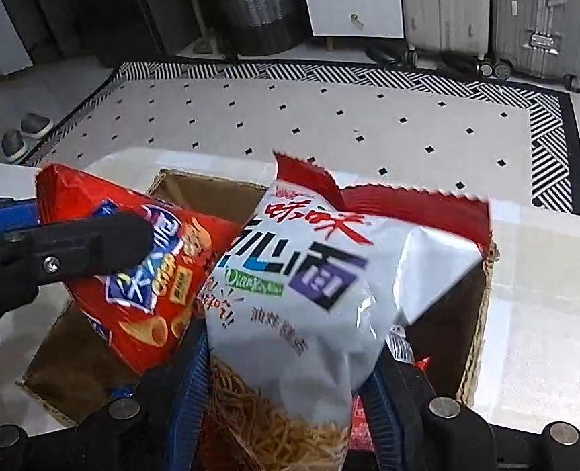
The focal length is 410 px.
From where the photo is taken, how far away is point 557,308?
25.8 centimetres

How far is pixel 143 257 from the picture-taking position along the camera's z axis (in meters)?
0.141

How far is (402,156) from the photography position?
45.68 inches

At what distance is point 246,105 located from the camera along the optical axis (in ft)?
4.864

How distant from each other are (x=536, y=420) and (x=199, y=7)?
2.030 metres

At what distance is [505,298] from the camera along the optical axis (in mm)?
274

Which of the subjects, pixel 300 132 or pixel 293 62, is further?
pixel 293 62

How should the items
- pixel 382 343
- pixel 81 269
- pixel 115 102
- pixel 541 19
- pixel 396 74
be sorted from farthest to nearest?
pixel 115 102, pixel 396 74, pixel 541 19, pixel 81 269, pixel 382 343

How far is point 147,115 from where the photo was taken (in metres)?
1.599

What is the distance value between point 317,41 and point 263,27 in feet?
0.838

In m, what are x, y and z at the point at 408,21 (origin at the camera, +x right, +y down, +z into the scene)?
(0.443, -0.788, 1.331)

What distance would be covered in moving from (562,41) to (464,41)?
375mm

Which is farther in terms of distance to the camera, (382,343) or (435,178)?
(435,178)

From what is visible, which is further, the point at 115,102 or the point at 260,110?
the point at 115,102

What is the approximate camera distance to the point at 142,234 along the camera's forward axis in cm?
14.0

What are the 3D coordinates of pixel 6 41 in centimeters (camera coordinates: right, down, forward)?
(-217.3, -148.5, 235.4)

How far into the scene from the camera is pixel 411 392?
0.256 ft

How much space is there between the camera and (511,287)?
279mm

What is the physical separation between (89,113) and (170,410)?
6.638 ft

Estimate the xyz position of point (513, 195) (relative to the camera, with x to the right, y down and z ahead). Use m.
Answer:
(0.605, -0.105, 0.995)

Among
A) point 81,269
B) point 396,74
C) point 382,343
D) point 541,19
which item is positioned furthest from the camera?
point 396,74

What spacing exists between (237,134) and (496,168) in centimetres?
84.7

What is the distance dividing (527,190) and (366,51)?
0.892 m
